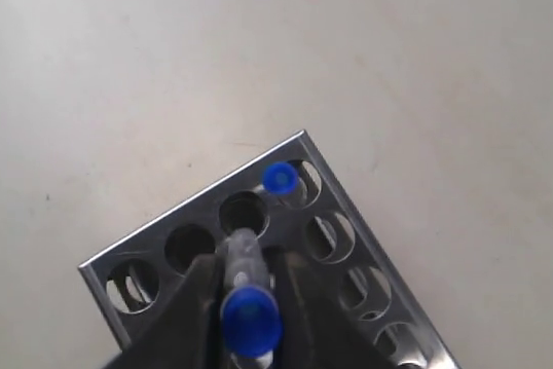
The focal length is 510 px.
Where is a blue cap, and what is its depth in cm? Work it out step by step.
Pixel: (250, 311)
Endpoints: (251, 286), (251, 357)
Size in the image = 357 - 286 = 71 px
Actual size: about 1.3 cm
Depth = focal length * actual size / size in the image = 510 * 1.3 / 71 = 9.3 cm
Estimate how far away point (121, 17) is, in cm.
31.8
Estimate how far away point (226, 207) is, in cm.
21.2
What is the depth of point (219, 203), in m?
0.211
